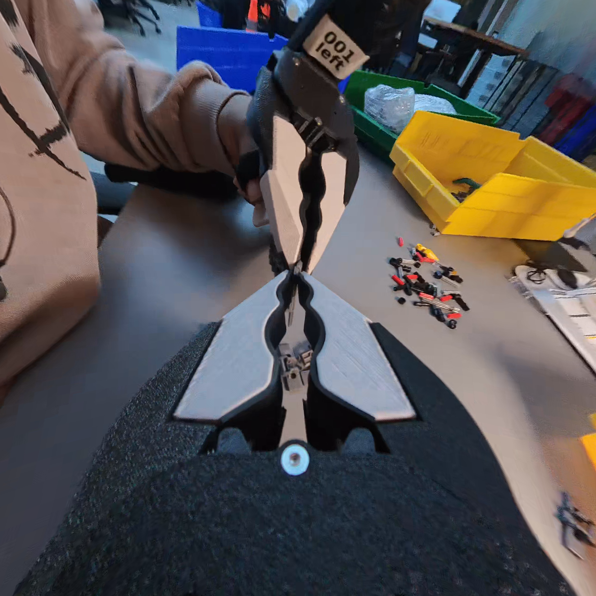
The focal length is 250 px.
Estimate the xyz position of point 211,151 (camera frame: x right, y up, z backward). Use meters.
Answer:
(-0.087, 0.147, -0.252)

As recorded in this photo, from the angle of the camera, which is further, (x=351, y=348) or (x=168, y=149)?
(x=168, y=149)

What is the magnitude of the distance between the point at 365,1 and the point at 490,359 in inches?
11.74

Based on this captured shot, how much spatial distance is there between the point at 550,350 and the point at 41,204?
18.91 inches

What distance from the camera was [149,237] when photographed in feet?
0.832

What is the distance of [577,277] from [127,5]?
5.136 m

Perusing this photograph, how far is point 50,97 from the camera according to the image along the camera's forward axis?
18.0cm

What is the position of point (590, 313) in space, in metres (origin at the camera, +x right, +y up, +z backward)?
(0.363, -0.019, -0.310)

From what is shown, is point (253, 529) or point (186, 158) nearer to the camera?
point (253, 529)

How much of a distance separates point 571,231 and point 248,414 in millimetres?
425

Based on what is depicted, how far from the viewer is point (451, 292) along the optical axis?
298 mm

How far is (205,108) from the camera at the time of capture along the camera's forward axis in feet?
0.761

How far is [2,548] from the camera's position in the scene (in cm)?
11.6

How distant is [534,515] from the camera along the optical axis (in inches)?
6.76

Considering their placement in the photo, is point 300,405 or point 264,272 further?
point 264,272

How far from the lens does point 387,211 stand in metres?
0.397

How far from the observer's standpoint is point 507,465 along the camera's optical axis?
189 millimetres

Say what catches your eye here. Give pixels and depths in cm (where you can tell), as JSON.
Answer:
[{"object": "blue bin", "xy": [226, 51], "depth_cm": 48.5}, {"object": "green bin", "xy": [364, 106]}]
